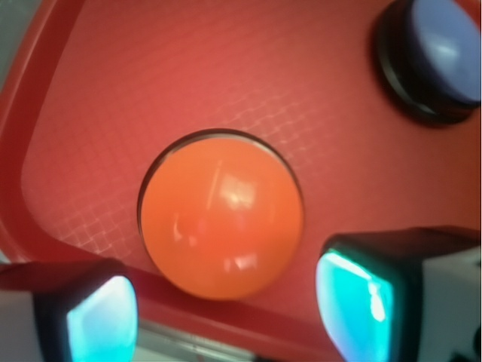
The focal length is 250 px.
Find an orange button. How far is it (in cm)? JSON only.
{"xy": [222, 215], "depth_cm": 10.2}
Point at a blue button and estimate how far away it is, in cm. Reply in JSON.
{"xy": [440, 53], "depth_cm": 11.9}
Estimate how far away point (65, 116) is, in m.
0.14
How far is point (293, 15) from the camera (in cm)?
14.6
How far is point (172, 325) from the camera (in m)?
0.12
